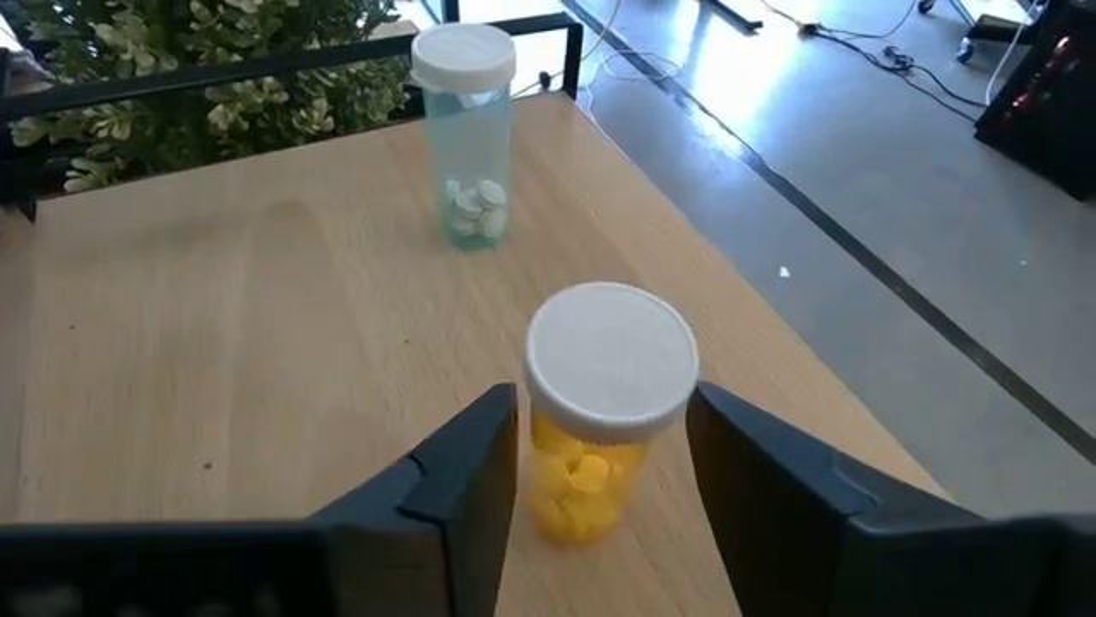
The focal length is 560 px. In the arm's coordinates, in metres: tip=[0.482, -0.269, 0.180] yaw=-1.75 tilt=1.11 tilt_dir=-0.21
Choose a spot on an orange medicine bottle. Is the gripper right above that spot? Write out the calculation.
Orange medicine bottle: pixel (589, 427)
Going straight down, the gripper lands at: (613, 403)
Gap right in the picture ≈ -0.008 m
Gap up in the picture ≈ -0.018 m
Picture right, in the arm's axes = (cos(yaw), sin(yaw)) = (cos(-1.75), sin(-1.75)) = (-0.178, -0.984)
Picture up, in the arm's axes = (-sin(yaw), cos(yaw)) = (0.984, -0.178)
Move = gap right × picture right + gap up × picture up = -0.008 × (-0.178, -0.984) + (-0.018) × (0.984, -0.178) = (-0.016, 0.011) m
Goal = tip + move = (0.482, -0.269) + (-0.016, 0.011) = (0.466, -0.258) m
Length of the move = √((-0.016)² + 0.011²) = 0.019 m
Lined up (within 0.02 m)? 0.019 < 0.02, so yes
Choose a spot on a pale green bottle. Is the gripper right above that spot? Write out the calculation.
Pale green bottle: pixel (463, 132)
Going straight down, the gripper lands at: (613, 403)
Gap right in the picture ≈ -0.038 m
Gap up in the picture ≈ 0.076 m
Picture right, in the arm's axes = (cos(yaw), sin(yaw)) = (cos(-1.75), sin(-1.75)) = (-0.178, -0.984)
Picture up, in the arm's axes = (-sin(yaw), cos(yaw)) = (0.984, -0.178)
Move = gap right × picture right + gap up × picture up = -0.038 × (-0.178, -0.984) + 0.076 × (0.984, -0.178) = (0.082, 0.024) m
Goal = tip + move = (0.482, -0.269) + (0.082, 0.024) = (0.564, -0.245) m
Length of the move = √(0.082² + 0.024²) = 0.085 m
Lined up (within 0.02 m)? 0.085 ≥ 0.02, so no
